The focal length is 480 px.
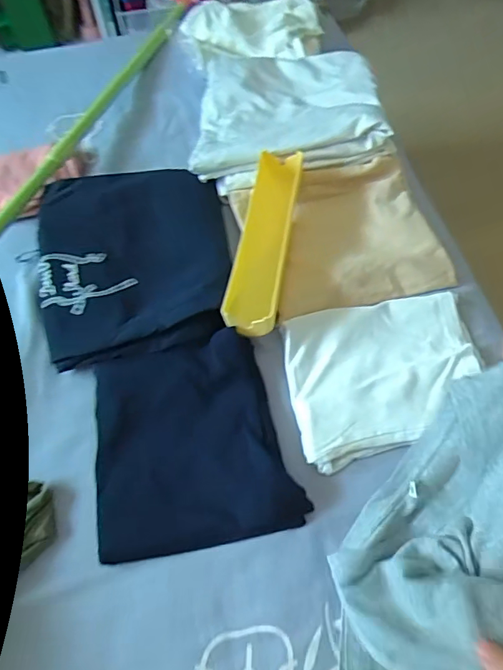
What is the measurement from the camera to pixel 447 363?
0.535m

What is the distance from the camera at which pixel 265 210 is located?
1.989 feet

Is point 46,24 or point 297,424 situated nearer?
point 297,424

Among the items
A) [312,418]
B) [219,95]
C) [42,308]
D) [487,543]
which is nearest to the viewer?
[487,543]

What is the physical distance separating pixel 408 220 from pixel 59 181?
46.4cm

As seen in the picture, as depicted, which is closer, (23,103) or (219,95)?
(219,95)

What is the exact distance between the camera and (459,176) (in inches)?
73.83

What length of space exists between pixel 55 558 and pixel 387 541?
1.035 ft

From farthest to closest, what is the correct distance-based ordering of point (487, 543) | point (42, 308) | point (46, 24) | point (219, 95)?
point (46, 24), point (219, 95), point (42, 308), point (487, 543)

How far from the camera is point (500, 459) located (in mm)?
413

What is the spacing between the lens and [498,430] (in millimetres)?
414

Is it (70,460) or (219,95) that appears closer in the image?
(70,460)

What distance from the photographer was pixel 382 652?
0.361 m

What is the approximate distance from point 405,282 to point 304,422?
0.719 feet

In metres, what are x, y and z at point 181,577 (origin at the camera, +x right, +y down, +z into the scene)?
(-0.066, 0.229, 0.451)

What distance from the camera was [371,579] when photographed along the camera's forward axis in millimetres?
417

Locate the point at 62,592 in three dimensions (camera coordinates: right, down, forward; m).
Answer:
(-0.177, 0.241, 0.446)

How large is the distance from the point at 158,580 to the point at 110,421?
0.164 meters

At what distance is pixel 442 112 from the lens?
1857 mm

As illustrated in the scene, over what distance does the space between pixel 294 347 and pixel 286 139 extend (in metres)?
0.285

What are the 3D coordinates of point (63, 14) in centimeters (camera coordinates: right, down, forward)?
(-55.1, -94.4, 142.1)

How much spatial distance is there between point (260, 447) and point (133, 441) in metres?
0.132

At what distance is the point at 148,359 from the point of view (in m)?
0.536
